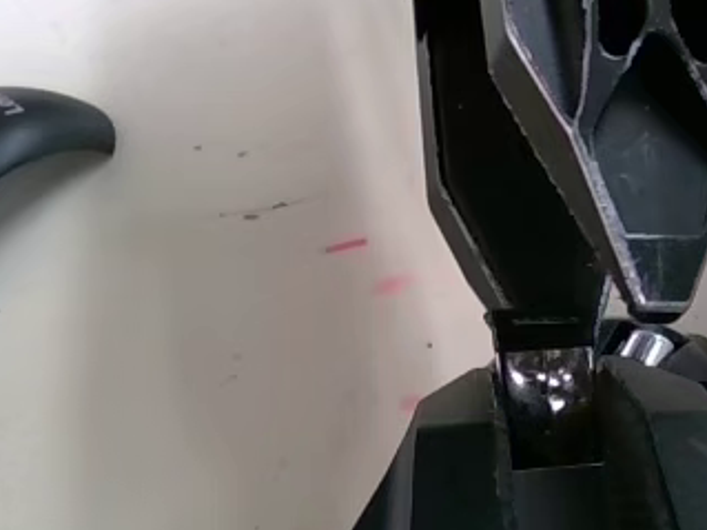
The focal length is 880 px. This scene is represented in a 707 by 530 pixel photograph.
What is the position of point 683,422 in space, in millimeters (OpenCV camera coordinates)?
(29, 14, 74)

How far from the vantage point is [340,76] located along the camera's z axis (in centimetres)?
27.7

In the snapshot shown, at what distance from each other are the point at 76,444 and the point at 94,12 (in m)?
0.19

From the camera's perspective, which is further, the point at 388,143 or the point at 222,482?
the point at 388,143

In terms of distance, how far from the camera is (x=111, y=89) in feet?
1.00

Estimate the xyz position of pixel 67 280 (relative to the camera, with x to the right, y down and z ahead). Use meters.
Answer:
(-0.077, 0.005, 0.250)

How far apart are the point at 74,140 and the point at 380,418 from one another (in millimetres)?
140

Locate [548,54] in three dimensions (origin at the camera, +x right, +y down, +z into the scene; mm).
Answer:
(17, -18, 74)

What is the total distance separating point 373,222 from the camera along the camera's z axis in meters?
0.23

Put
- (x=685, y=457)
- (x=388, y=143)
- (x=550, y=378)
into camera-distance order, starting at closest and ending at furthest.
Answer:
(x=685, y=457), (x=550, y=378), (x=388, y=143)

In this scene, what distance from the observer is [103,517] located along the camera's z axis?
19.6 cm

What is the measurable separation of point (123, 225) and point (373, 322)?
0.09 meters

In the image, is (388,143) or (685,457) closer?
(685,457)

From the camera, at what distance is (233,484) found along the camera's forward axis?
193mm

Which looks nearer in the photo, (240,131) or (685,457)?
(685,457)

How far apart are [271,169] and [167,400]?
0.08m

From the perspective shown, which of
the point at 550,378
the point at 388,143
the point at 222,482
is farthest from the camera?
the point at 388,143

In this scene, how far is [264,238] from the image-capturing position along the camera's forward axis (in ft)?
0.79

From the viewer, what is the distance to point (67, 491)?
0.668 ft

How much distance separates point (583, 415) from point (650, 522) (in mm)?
28

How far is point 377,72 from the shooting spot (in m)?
0.27

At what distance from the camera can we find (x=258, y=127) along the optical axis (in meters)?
0.27
